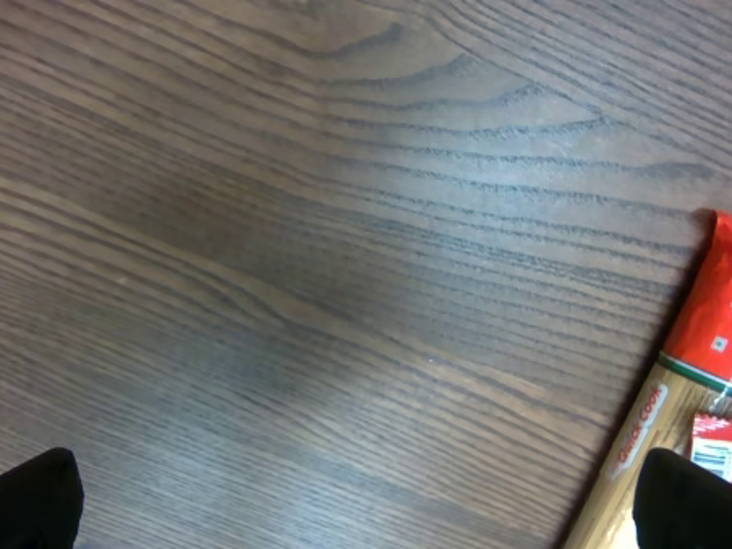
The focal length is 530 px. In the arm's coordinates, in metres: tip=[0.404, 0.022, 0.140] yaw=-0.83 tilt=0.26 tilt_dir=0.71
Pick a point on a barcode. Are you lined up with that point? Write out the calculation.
Barcode: at (713, 454)
Spot straight below the gripper: (346, 304)
Offset right in the picture ≈ 0.150 m
Offset up in the picture ≈ -0.053 m
Picture right, in the arm's axes = (cos(yaw), sin(yaw)) = (cos(-0.83), sin(-0.83)) = (0.675, -0.738)
Picture up, in the arm's axes = (-sin(yaw), cos(yaw)) = (0.738, 0.675)
Move = offset right × picture right + offset up × picture up = 0.150 × (0.675, -0.738) + (-0.053) × (0.738, 0.675) = (0.062, -0.146) m
New position = tip + move = (0.404, 0.022) + (0.062, -0.146) = (0.466, -0.124) m
Distance to move = √(0.062² + (-0.146)²) = 0.159 m
Lined up (within 0.02 m)? 0.159 ≥ 0.02, so no
